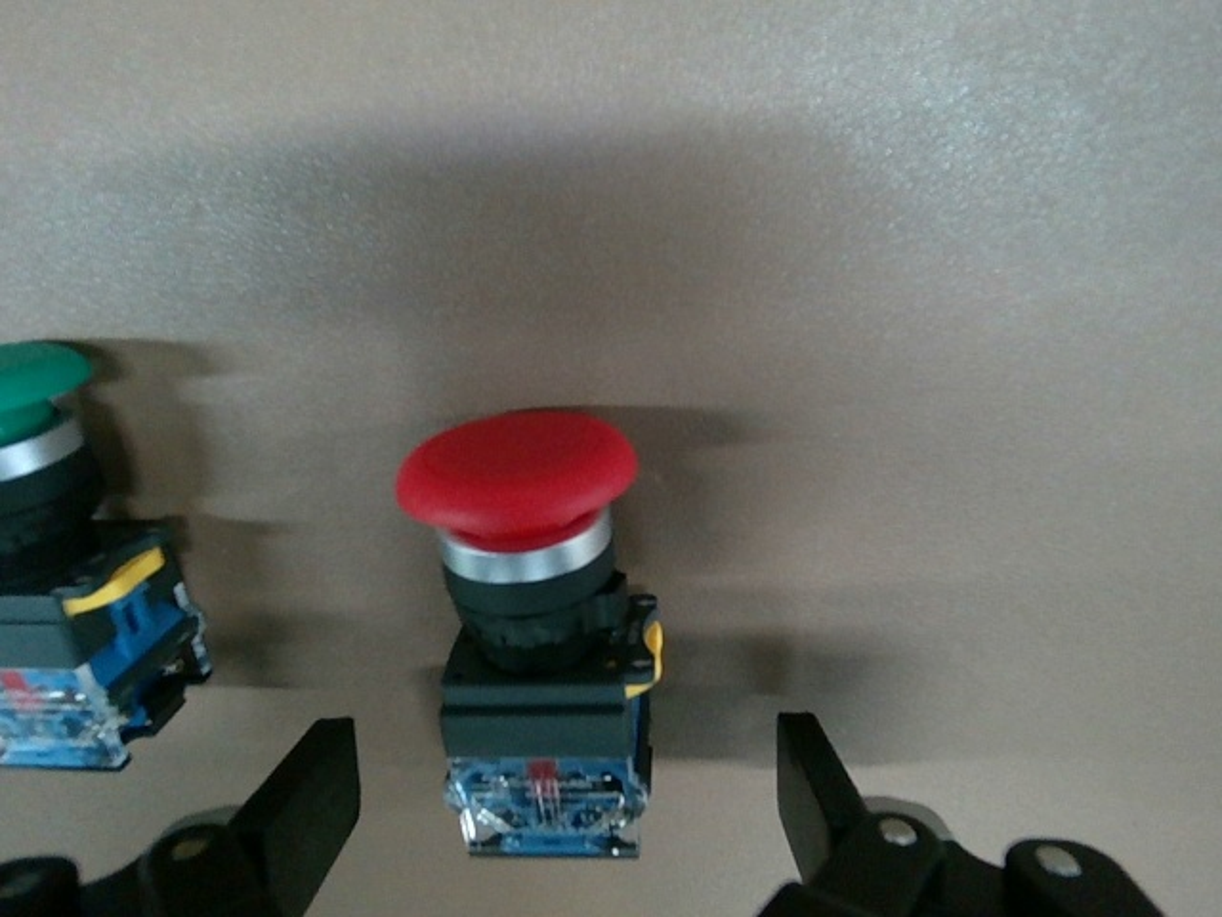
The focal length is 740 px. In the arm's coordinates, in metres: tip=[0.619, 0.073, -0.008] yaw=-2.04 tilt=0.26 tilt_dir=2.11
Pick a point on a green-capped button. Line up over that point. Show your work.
Green-capped button: pixel (41, 371)
Where the gripper would land: (566, 730)
Offset right in the picture ≈ -0.090 m
Offset up in the picture ≈ 0.083 m
Picture right, in the arm's axes = (cos(yaw), sin(yaw)) = (cos(-2.04), sin(-2.04)) = (-0.452, -0.892)
Picture up, in the arm's axes = (-sin(yaw), cos(yaw)) = (0.892, -0.452)
Move = offset right * picture right + offset up * picture up = -0.090 * (-0.452, -0.892) + 0.083 * (0.892, -0.452) = (0.115, 0.043) m
Target = tip + move = (0.619, 0.073) + (0.115, 0.043) = (0.734, 0.116) m
Distance to move = sqrt(0.115^2 + 0.043^2) = 0.123 m
Lined up before moving (within 0.02 m)? 0.123 >= 0.02, so no
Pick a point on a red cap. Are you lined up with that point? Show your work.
Red cap: pixel (524, 478)
Where the gripper would land: (566, 730)
Offset right in the picture ≈ 0.000 m
Offset up in the picture ≈ 0.069 m
Picture right, in the arm's axes = (cos(yaw), sin(yaw)) = (cos(-2.04), sin(-2.04)) = (-0.452, -0.892)
Picture up, in the arm's axes = (-sin(yaw), cos(yaw)) = (0.892, -0.452)
Move = offset right * picture right + offset up * picture up = 0.000 * (-0.452, -0.892) + 0.069 * (0.892, -0.452) = (0.062, -0.031) m
Target = tip + move = (0.619, 0.073) + (0.062, -0.031) = (0.681, 0.042) m
Distance to move = sqrt(0.062^2 + (-0.031)^2) = 0.069 m
Lined up (within 0.02 m)? 0.069 >= 0.02, so no
